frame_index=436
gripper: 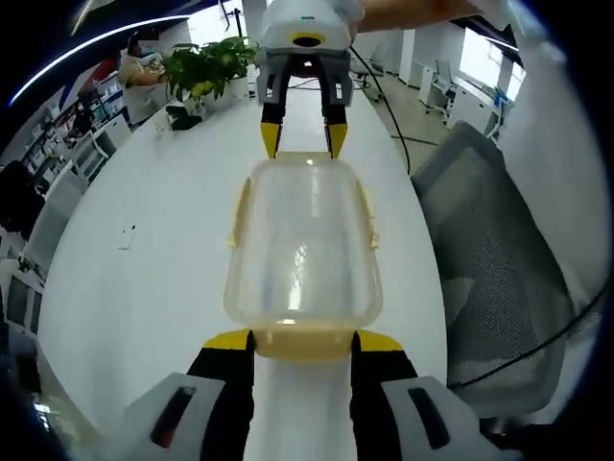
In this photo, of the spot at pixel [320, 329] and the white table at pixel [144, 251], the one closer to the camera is the spot at pixel [320, 329].
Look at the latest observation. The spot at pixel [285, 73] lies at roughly 0.153m from the camera.
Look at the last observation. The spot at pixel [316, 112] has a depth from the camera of 0.529m.
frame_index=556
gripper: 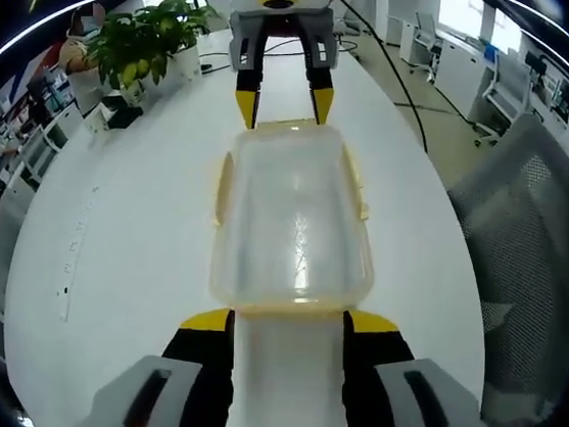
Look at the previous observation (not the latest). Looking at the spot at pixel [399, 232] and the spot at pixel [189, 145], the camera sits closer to the spot at pixel [399, 232].
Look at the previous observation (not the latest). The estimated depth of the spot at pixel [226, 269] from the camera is 0.277m.
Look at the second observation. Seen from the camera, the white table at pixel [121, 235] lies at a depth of 0.246m.
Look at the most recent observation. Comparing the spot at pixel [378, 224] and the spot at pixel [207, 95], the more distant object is the spot at pixel [207, 95].
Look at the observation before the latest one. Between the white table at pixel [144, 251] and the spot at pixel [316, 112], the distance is 0.574m.
